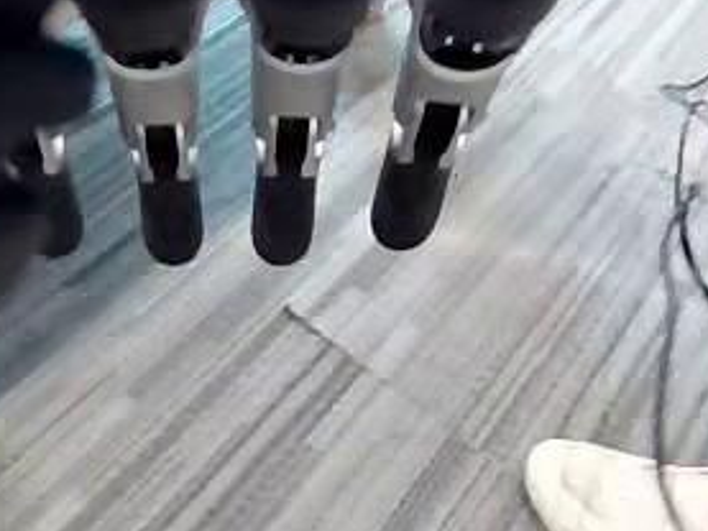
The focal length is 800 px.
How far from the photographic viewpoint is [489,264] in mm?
805

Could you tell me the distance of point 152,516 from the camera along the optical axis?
574mm

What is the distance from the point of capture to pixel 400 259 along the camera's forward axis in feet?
2.58

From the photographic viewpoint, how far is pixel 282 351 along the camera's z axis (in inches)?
27.27

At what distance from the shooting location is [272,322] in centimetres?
70.8

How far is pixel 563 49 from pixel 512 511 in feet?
1.95

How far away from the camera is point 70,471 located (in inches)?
22.95

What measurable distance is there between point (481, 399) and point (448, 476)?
0.279ft

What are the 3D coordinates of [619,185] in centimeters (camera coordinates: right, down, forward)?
(27.6, -7.8, 90.8)

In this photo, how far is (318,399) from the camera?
0.67 meters

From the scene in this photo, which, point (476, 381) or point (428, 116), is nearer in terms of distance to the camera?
point (428, 116)

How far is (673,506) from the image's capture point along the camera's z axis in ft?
2.06

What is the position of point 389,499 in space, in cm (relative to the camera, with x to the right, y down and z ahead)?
(3.0, 18.7, 62.5)

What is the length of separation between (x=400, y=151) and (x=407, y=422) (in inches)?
20.95

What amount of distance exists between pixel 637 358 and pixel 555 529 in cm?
21.6

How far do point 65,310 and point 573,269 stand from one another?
48.5 centimetres

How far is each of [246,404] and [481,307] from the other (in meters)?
0.25

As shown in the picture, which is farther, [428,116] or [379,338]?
[379,338]

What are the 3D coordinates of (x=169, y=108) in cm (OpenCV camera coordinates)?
(-3.6, -3.0, 16.3)

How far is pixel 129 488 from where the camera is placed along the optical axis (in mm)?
585
